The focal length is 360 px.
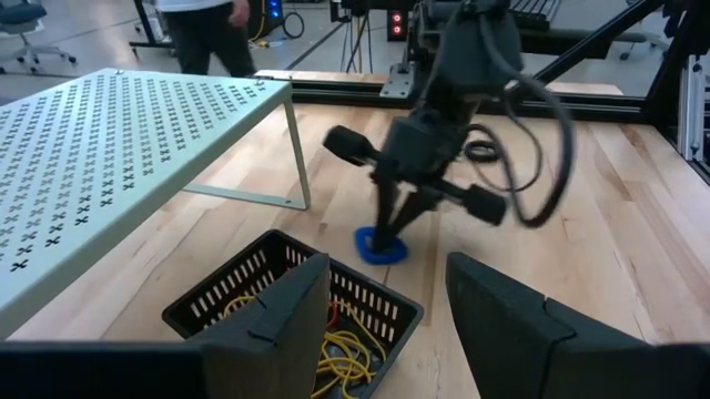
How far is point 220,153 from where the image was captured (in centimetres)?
25.8

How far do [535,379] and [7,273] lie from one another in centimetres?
20.9

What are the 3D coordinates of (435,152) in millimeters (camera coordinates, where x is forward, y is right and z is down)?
(289, 62, -40)

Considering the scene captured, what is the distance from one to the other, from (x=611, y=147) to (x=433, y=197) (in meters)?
0.358

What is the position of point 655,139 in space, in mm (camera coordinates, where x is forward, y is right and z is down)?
(534, 447, -96)

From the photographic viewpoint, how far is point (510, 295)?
0.250 ft

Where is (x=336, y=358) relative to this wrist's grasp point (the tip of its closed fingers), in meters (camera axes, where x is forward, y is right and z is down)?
(0.157, -0.026, 0.097)

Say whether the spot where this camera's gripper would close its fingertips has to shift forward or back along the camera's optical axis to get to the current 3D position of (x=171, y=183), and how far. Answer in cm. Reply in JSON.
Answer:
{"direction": "forward", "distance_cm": 10.8}

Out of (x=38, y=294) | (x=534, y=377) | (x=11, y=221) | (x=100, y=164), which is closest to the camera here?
(x=534, y=377)

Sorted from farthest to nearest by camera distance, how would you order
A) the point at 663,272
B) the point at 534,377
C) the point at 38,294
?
1. the point at 663,272
2. the point at 38,294
3. the point at 534,377

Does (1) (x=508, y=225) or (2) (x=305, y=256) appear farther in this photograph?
(1) (x=508, y=225)

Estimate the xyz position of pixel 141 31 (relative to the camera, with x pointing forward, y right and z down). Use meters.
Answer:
(4.574, -2.791, -2.206)

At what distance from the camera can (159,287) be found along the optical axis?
34.3 centimetres

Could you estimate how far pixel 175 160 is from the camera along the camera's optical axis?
0.233 meters

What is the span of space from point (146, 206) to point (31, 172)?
9.3cm

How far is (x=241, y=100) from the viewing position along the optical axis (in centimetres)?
31.1

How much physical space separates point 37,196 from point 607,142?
0.654 m

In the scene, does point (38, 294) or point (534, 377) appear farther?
point (38, 294)

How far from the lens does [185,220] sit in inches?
16.65

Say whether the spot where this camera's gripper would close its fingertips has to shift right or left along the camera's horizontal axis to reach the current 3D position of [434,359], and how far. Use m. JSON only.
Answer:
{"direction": "right", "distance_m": 0.049}

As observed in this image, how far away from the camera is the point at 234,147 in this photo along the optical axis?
0.558 metres

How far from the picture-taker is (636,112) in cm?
57.1

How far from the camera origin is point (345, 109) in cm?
65.9

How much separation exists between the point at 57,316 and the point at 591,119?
749 mm

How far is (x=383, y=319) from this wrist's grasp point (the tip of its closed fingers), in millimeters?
176

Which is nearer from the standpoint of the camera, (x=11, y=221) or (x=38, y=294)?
(x=38, y=294)

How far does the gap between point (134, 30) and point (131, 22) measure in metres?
0.286
